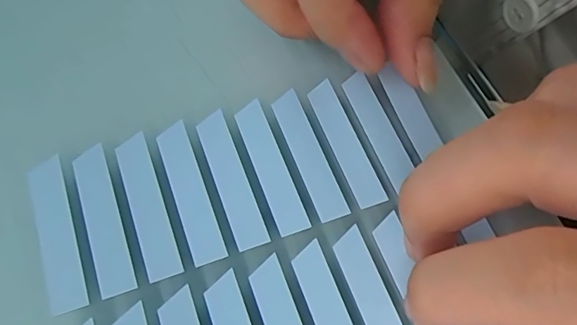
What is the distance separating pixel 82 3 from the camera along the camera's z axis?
0.53 m

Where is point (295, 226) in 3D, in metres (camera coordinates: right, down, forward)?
(0.002, 0.017, 0.131)

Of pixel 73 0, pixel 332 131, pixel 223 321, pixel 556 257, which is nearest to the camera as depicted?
pixel 556 257

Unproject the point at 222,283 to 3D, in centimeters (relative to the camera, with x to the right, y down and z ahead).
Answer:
(-1.7, 3.1, 12.3)

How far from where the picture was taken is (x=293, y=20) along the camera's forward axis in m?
0.15

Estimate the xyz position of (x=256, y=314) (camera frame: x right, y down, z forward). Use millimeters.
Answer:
(-8, 38, 122)

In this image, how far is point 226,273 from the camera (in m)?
0.12

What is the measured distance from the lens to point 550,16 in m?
0.20

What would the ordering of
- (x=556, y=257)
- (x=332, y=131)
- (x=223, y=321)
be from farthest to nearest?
(x=332, y=131) → (x=223, y=321) → (x=556, y=257)

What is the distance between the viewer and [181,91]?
27.03 inches

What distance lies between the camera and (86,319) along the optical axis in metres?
0.12

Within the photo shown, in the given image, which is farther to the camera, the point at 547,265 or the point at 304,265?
the point at 304,265

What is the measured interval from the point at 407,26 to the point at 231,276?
0.09 meters

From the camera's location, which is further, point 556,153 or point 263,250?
point 263,250

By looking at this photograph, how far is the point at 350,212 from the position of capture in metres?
0.13

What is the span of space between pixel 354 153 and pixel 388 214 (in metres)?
0.02

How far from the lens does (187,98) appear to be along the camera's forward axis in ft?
2.29

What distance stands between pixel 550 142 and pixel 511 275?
0.079 ft

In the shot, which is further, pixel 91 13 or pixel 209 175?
pixel 91 13

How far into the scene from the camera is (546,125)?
0.282 feet

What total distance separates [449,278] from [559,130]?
0.03 metres

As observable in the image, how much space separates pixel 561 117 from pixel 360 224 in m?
0.06

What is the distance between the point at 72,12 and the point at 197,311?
513 mm
